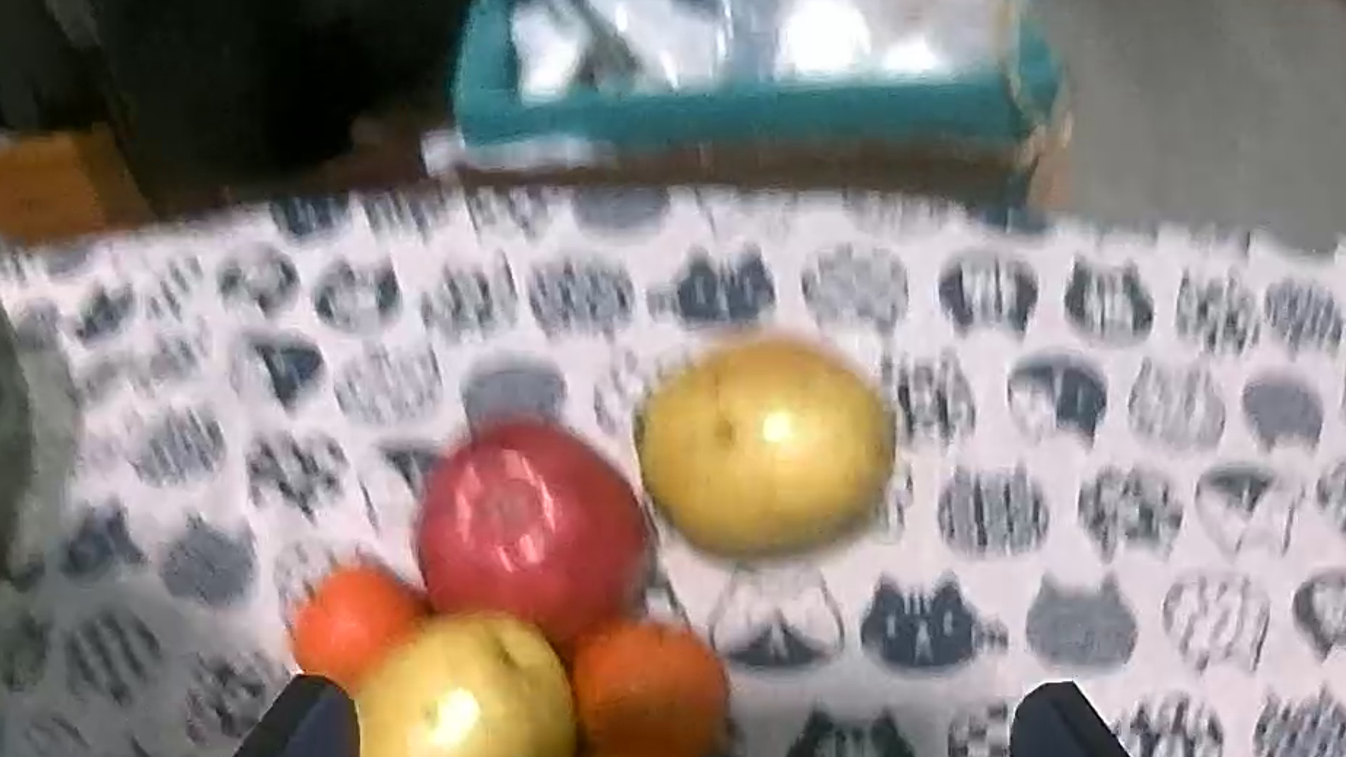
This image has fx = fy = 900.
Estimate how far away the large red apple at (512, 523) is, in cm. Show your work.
True size ≈ 6.9 cm
Edges: (423, 498), (648, 561)
Apparent size = sqrt((648 - 423)^2 + (561 - 498)^2) = 234 px
Depth = focal length * true size / apparent size = 900 * 6.9 / 234 = 26.5 cm
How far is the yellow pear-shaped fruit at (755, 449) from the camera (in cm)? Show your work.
True size ≈ 7.9 cm
Edges: (641, 476), (893, 418)
Apparent size = sqrt((893 - 641)^2 + (476 - 418)^2) = 259 px
Depth = focal length * true size / apparent size = 900 * 7.9 / 259 = 27.5 cm
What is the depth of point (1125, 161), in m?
0.963
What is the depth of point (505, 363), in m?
0.343
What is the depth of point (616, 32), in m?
0.506
